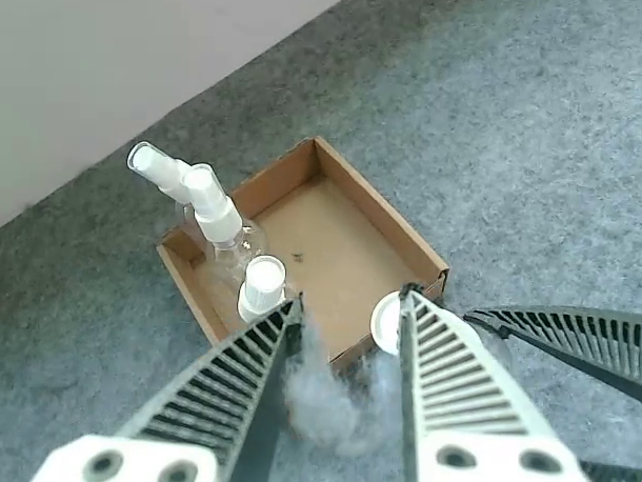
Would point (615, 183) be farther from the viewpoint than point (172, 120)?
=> no
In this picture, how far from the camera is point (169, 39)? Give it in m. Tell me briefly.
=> About 0.43 m.
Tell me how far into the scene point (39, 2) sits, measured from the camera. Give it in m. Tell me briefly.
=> Somewhere near 0.35 m.
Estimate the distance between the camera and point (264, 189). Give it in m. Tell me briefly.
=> 0.38 m or so.
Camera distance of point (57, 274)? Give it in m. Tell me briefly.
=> Looks like 0.41 m.
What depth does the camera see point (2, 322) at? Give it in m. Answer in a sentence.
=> The depth is 0.40 m.
